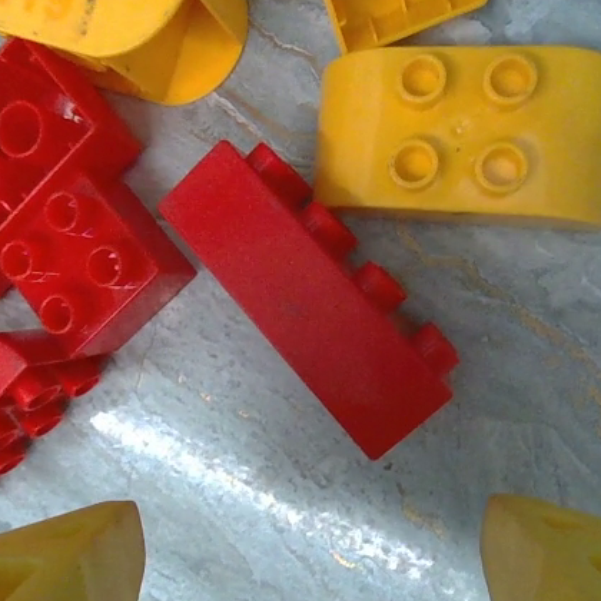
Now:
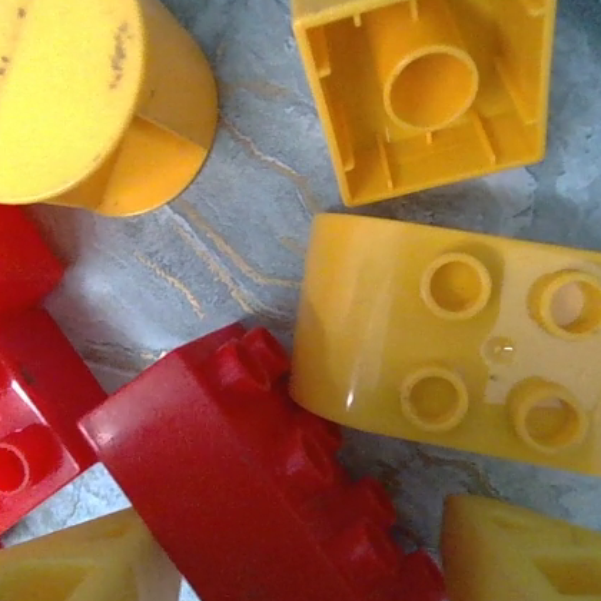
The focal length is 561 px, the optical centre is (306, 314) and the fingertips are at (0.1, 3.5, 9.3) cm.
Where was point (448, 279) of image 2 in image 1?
[415, 75]
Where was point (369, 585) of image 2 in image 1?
[384, 307]
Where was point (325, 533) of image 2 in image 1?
[346, 272]
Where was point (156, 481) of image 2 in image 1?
[215, 231]
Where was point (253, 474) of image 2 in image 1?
[287, 222]
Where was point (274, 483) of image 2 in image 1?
[303, 228]
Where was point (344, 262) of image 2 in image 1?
[343, 88]
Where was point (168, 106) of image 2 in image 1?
out of view
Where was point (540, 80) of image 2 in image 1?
out of view
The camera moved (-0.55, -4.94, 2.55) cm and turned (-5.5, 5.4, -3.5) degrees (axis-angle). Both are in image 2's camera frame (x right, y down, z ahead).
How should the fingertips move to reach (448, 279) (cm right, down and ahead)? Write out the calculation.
Match in image 1: (415, 75)
Lens distortion: small
With the camera's turn undone = (415, 75) rotated by (5.5, -5.4, 3.5) degrees = (381, 19)
Parallax in y = 19 − 279 = -260 px
Pixels from centre = 19 − 314 = -295 px
Depth = (focal length × move down − pixels from centre × move ahead) ÷ parallax = (561 × (-4.94) − (-295) × 2.55) ÷ (-260) = (-2771.34 − (-752.25)) ÷ (-260) = -2019.09 ÷ (-260) = 7.8 cm
Right of the camera = (x − centre x) × depth ÷ focal length = (448 − 306) × 7.8 ÷ 561 = 2.0 cm
Down from the camera = (y − centre y) × depth ÷ focal length = (279 − 314) × 7.8 ÷ 561 = -0.5 cm
Offset = (right, down, depth) − fingertips = (2.0, -0.5, 7.8) − (0.1, 3.5, 9.3) = (1.9, -4.0, -1.5) cm
Between the fingers? no
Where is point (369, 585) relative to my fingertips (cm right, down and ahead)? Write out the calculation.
Match in image 1: (384, 307)
Lens distortion: small
With the camera's turn undone = (384, 307) rotated by (5.5, -5.4, 3.5) degrees = (333, 256)
Parallax in y = 256 − 585 = -329 px
Pixels from centre = 256 − 314 = -58 px
Depth = (focal length × move down − pixels from centre × move ahead) ÷ parallax = (561 × (-4.94) − (-58) × 2.55) ÷ (-329) = (-2771.34 − (-147.9)) ÷ (-329) = -2623.44 ÷ (-329) = 8.0 cm
Right of the camera = (x − centre x) × depth ÷ focal length = (369 − 306) × 8.0 ÷ 561 = 0.9 cm
Down from the camera = (y − centre y) × depth ÷ focal length = (585 − 314) × 8.0 ÷ 561 = 3.9 cm
Offset = (right, down, depth) − fingertips = (0.9, 3.9, 8.0) − (0.1, 3.5, 9.3) = (0.8, 0.4, -1.3) cm
Between the fingers? yes
